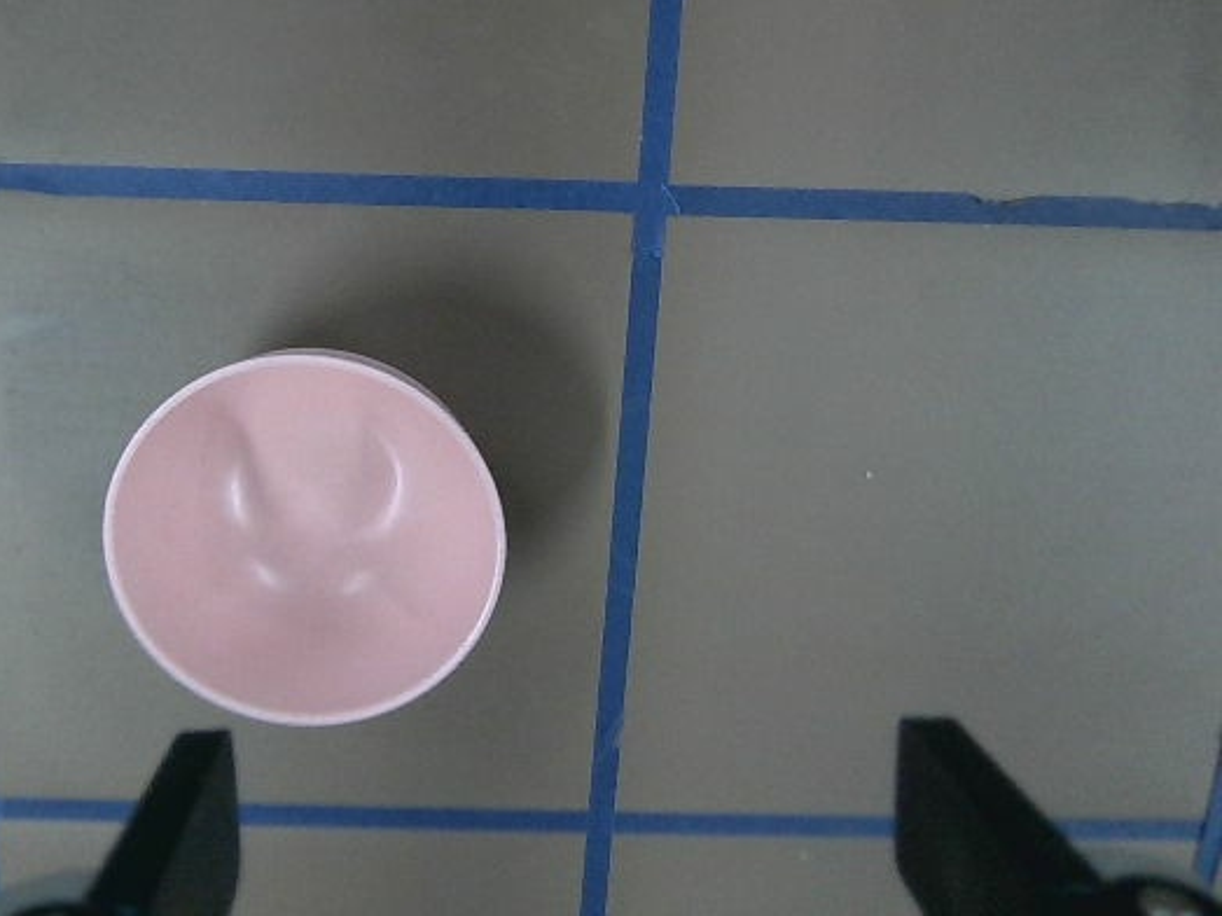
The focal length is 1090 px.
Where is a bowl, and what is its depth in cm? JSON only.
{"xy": [304, 524], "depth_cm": 37.5}
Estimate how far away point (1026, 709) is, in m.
0.399
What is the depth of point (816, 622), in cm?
38.9
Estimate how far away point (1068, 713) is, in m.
0.399
